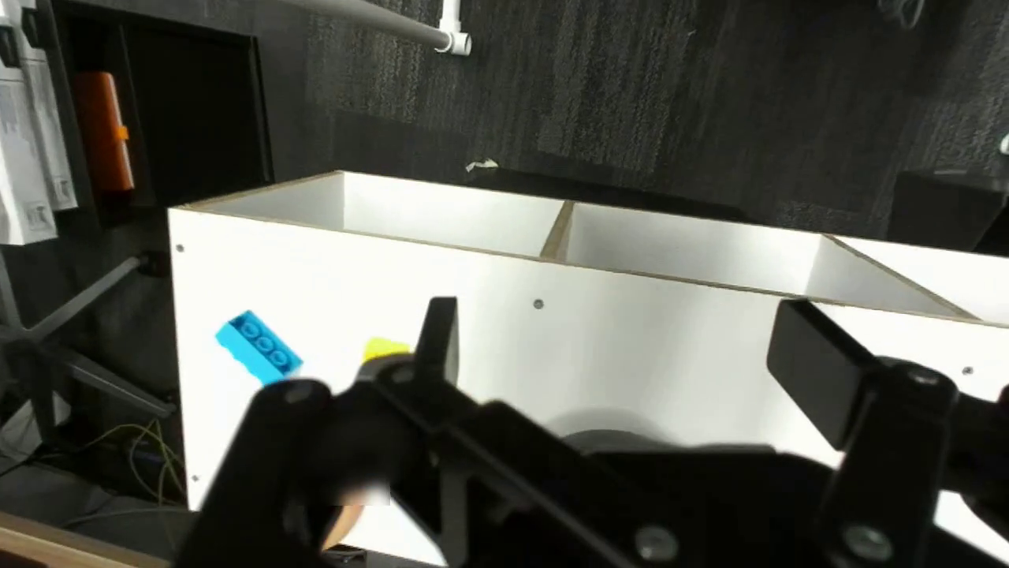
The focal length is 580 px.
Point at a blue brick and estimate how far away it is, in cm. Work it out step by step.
Position in the image: (259, 345)
Opposite edges: (243, 365), (274, 333)
Apparent size = √((274 − 243)² + (365 − 333)²) = 45 px
True size ≈ 3.4 cm
Distance from the camera = focal length × true size / apparent size = 580 × 3.4 / 45 = 43.8 cm
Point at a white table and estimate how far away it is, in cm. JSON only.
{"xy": [489, 291], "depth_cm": 44.0}
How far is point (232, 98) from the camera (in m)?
1.20
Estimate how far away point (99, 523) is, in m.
1.60
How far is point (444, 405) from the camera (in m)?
0.10
